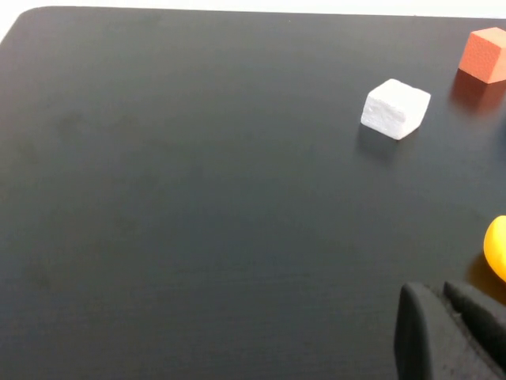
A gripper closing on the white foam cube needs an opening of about 4.8 centimeters.
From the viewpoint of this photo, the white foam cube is 36.1 centimeters away.
